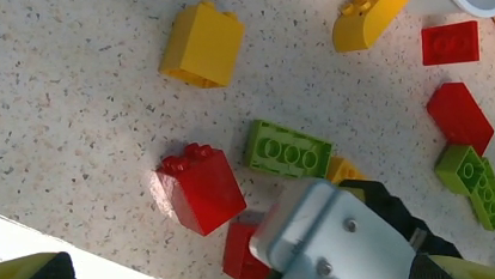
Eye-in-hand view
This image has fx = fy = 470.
Query: Would moving right or moving left take the gripper toward the green brick seen at x=459, y=170?
A: left B: right
Result: B
Query: Moving the green brick seen at x=459, y=170 toward the green lego seen at x=279, y=150: is that a move to the left or to the right in this view?
A: right B: left
Result: B
Query: Looking at this image, if the gripper moves 0.1 meters forward, will the fingertips travel beyond the green lego seen at x=279, y=150?
A: No B: Yes
Result: A
